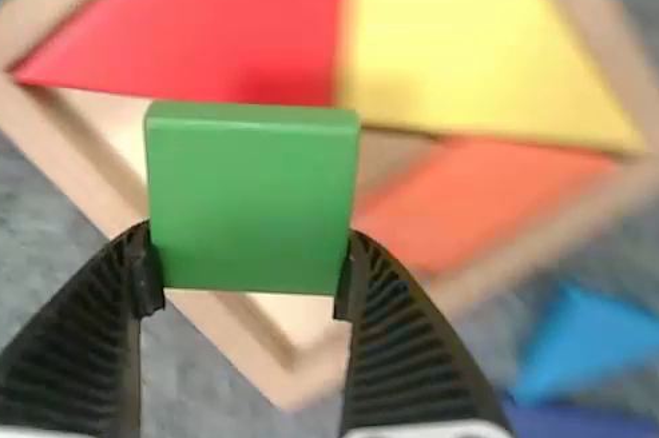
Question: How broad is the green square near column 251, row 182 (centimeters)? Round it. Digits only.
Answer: 4

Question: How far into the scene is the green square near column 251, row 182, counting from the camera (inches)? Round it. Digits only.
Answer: 4

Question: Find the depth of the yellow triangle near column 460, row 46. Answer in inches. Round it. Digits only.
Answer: 5

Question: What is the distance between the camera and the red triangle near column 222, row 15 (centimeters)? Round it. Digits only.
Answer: 14

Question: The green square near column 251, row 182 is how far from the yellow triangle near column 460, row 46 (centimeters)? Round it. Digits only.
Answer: 6

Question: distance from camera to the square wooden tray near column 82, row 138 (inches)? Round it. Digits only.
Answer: 6

